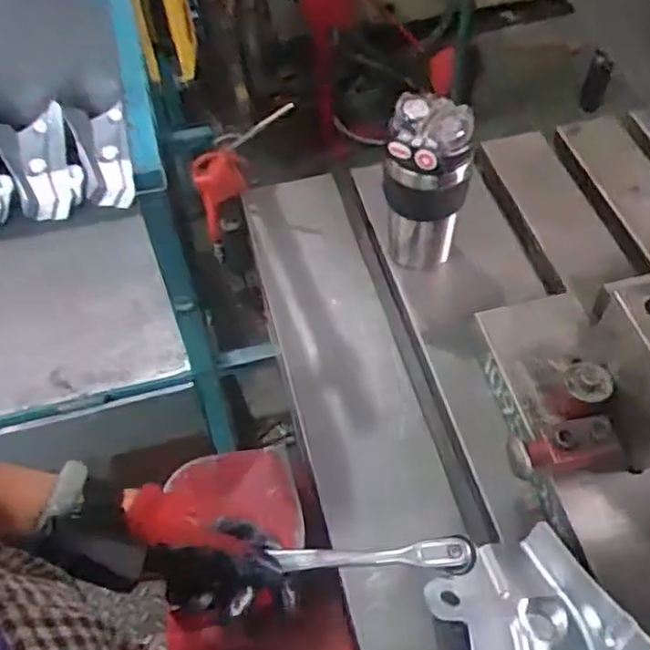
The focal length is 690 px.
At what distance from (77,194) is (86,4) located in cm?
31.5

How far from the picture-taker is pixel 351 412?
0.656 meters

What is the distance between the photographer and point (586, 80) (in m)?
1.938

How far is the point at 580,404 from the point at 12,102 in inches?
41.79

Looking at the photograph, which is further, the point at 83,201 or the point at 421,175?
the point at 83,201

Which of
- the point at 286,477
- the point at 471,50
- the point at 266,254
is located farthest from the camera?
the point at 471,50

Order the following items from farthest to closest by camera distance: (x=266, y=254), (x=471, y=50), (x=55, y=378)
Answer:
1. (x=471, y=50)
2. (x=55, y=378)
3. (x=266, y=254)

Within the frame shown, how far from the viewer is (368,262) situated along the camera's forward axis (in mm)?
750

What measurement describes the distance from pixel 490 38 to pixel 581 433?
1853mm

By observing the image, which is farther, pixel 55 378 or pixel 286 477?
pixel 55 378

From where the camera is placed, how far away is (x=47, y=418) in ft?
3.357

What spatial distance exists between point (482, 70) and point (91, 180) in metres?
1.262

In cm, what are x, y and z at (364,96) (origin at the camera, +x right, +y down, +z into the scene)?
(12.1, -70.9, 213.5)

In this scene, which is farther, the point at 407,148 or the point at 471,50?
the point at 471,50

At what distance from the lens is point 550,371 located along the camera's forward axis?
2.013 ft

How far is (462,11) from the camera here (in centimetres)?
208.5

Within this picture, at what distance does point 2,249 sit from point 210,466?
795 mm

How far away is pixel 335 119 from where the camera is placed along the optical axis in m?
2.182

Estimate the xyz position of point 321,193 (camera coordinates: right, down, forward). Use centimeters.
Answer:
(-0.4, -15.0, 78.6)

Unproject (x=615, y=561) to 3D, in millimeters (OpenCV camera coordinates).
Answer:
(223, 181, 524)

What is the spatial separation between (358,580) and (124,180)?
0.916 meters

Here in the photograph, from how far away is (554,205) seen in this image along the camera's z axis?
0.726m

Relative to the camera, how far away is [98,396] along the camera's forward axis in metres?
1.044
